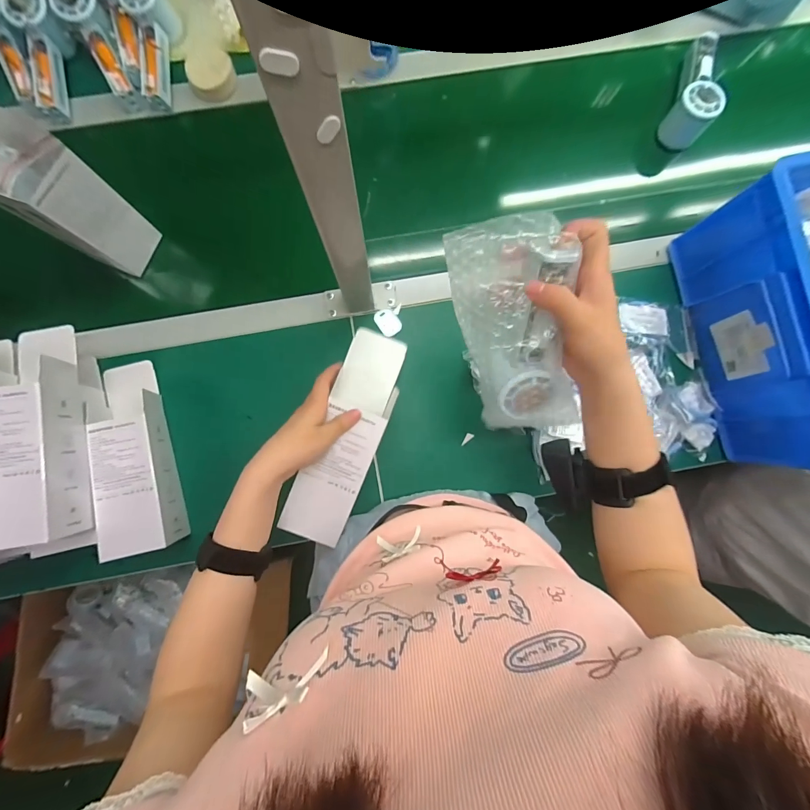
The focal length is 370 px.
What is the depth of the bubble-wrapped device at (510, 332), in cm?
32.3
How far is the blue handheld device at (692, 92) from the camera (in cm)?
53.0
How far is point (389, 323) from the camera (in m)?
0.52
